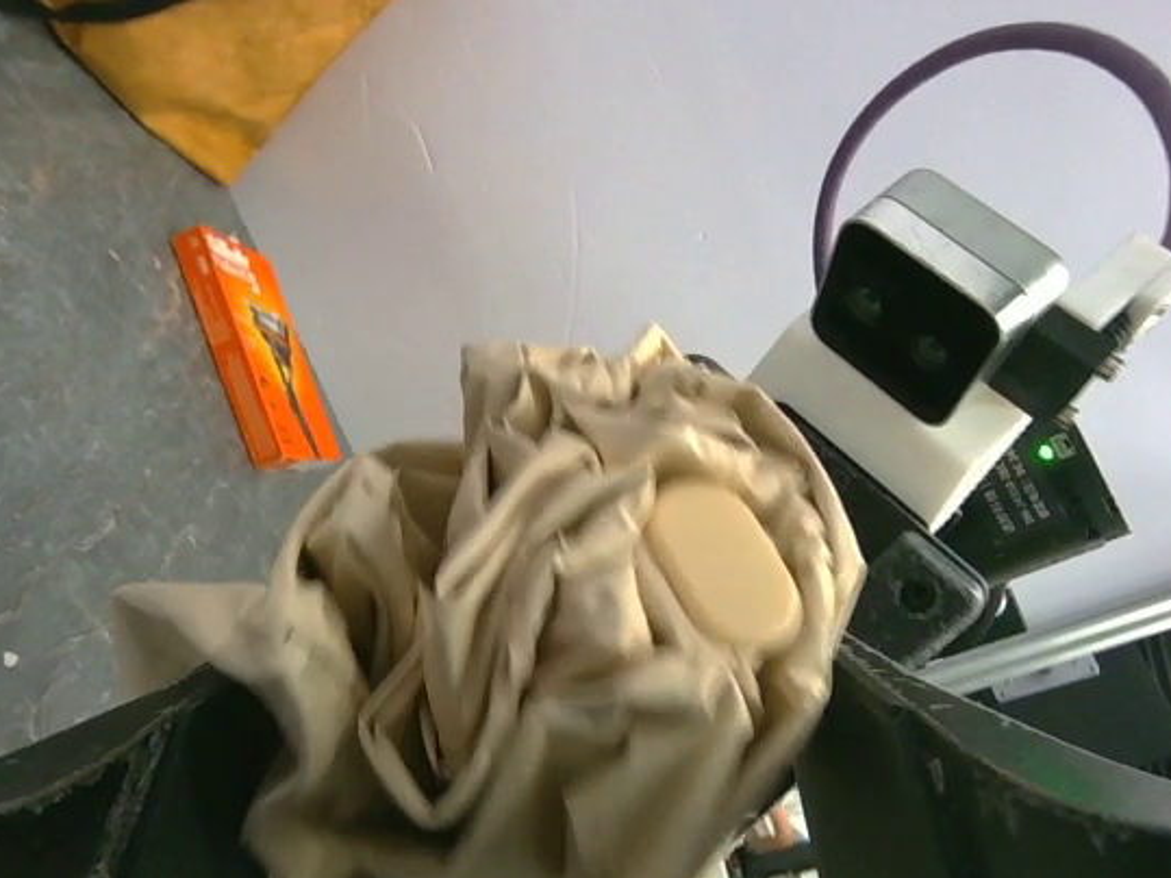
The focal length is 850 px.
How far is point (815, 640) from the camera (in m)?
0.107
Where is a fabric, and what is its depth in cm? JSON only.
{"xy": [526, 750], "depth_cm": 9.9}
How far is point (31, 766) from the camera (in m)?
0.084
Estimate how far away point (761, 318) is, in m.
0.773
